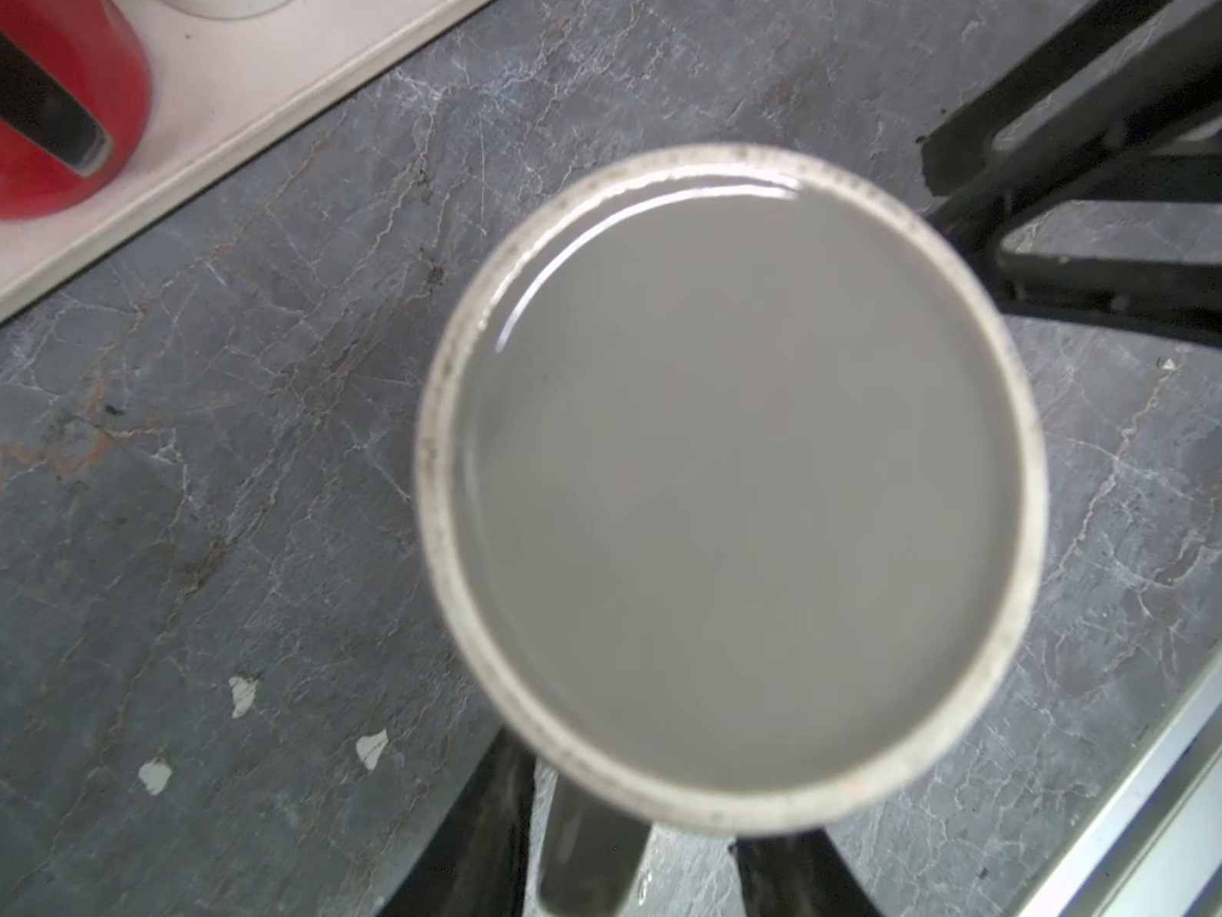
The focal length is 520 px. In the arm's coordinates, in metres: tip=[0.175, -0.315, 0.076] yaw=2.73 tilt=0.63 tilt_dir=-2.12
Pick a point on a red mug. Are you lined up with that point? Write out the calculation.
Red mug: at (42, 85)
Spot straight below the gripper: (605, 658)
Error right in the picture ~ -0.128 m
Error up in the picture ~ 0.128 m
Picture right, in the arm's axes = (cos(yaw), sin(yaw)) = (cos(2.73), sin(2.73)) = (-0.916, 0.400)
Picture up, in the arm's axes = (-sin(yaw), cos(yaw)) = (-0.400, -0.916)
Move = error right * picture right + error up * picture up = -0.128 * (-0.916, 0.400) + 0.128 * (-0.400, -0.916) = (0.066, -0.168) m
Goal = tip + move = (0.175, -0.315) + (0.066, -0.168) = (0.241, -0.483) m
Distance to move = sqrt(0.066**2 + (-0.168)**2) = 0.180 m
Lined up (within 0.02 m)? 0.180 >= 0.02, so no
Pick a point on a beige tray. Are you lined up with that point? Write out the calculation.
Beige tray: at (248, 76)
Spot straight below the gripper: (605, 658)
Error right in the picture ~ -0.123 m
Error up in the picture ~ 0.182 m
Picture right, in the arm's axes = (cos(yaw), sin(yaw)) = (cos(2.73), sin(2.73)) = (-0.916, 0.400)
Picture up, in the arm's axes = (-sin(yaw), cos(yaw)) = (-0.400, -0.916)
Move = error right * picture right + error up * picture up = -0.123 * (-0.916, 0.400) + 0.182 * (-0.400, -0.916) = (0.040, -0.216) m
Goal = tip + move = (0.175, -0.315) + (0.040, -0.216) = (0.215, -0.531) m
Distance to move = sqrt(0.040**2 + (-0.216)**2) = 0.220 m
Lined up (within 0.02 m)? 0.220 >= 0.02, so no
